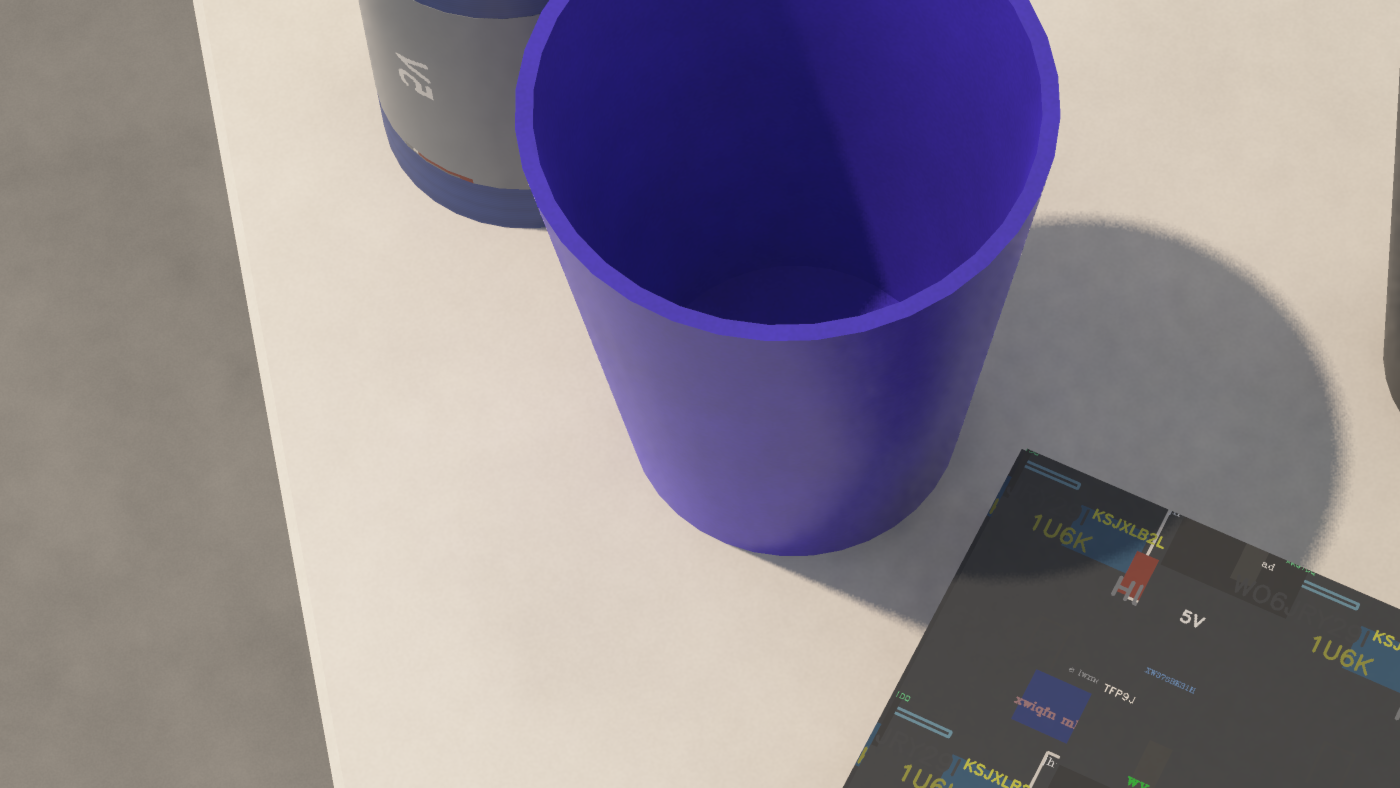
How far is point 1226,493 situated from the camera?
720 millimetres

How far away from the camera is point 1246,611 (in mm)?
671

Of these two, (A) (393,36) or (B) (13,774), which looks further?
(B) (13,774)

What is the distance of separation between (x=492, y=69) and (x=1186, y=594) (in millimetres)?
158

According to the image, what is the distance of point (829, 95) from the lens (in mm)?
699

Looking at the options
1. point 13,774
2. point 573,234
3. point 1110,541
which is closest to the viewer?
point 573,234

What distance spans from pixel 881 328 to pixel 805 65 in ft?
0.298

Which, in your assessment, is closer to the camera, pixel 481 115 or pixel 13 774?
pixel 481 115

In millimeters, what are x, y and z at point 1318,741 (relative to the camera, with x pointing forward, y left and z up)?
(659, -106, -60)

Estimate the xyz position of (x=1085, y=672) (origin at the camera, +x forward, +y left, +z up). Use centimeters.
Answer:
(66.6, -6.7, -4.8)

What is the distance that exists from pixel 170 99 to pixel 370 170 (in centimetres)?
74.5

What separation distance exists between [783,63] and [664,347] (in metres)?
0.083

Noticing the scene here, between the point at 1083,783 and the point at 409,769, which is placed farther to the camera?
the point at 409,769

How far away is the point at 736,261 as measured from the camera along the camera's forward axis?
0.737 meters

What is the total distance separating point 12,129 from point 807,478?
864mm

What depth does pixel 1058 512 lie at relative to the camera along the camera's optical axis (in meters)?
0.681

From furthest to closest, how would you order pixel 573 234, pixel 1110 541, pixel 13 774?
pixel 13 774 > pixel 1110 541 > pixel 573 234

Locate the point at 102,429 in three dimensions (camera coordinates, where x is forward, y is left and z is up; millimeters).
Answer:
(1420, 221, -13)

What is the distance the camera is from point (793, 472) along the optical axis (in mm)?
674

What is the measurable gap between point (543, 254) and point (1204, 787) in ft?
0.582

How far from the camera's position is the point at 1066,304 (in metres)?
0.740

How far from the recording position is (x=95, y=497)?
140.7 cm

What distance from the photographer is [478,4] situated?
0.683 m
